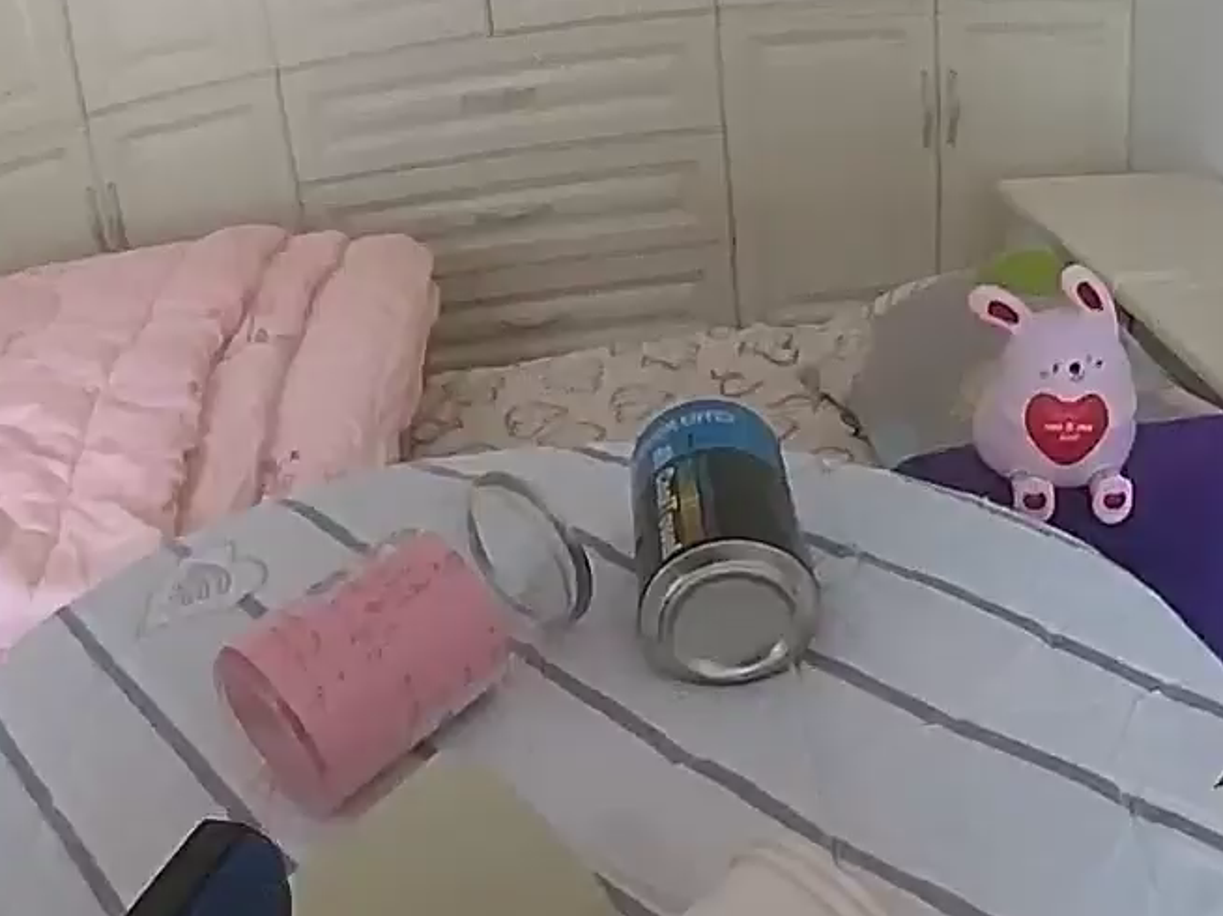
Starting from the middle of the photo, should the arm slide left or right to touch the pink tumbler?
=> left
If this photo were placed immediately to the right of another photo, would the pink tumbler be closer to the join than to this photo's outer edge?
=> yes
